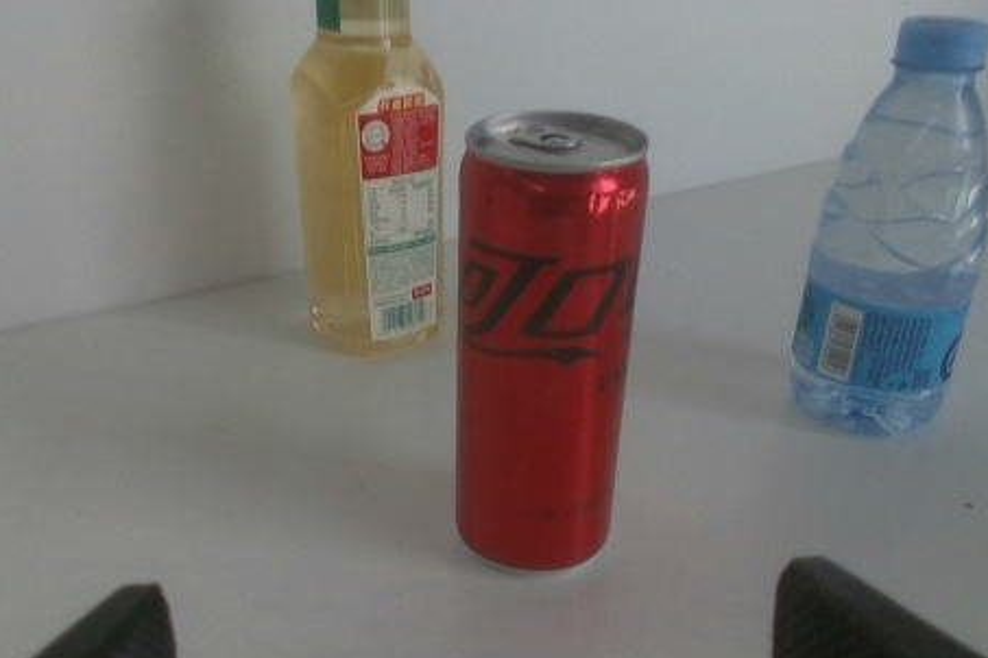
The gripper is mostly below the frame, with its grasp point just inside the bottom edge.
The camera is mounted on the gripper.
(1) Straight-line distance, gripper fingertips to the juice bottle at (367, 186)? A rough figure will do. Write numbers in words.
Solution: Thirty-five centimetres
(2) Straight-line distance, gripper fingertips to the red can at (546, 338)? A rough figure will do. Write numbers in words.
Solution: Eighteen centimetres
